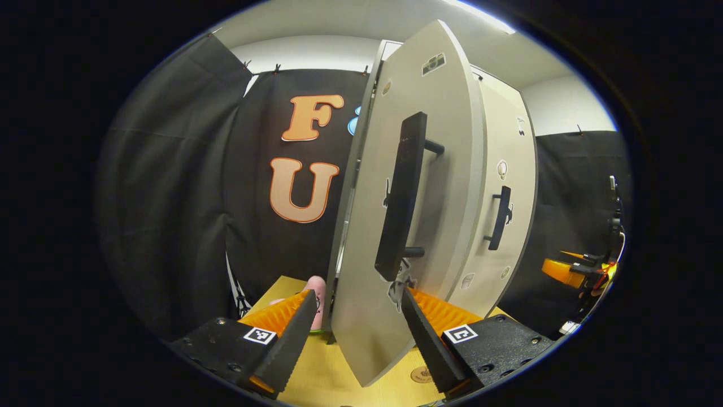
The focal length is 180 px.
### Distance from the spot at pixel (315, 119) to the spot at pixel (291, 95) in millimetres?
225

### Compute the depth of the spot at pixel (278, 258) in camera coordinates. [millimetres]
725

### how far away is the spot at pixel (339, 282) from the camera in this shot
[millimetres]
347

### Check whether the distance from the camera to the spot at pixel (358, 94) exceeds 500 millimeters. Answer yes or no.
Yes.

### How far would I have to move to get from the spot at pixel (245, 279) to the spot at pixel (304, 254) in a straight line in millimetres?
357

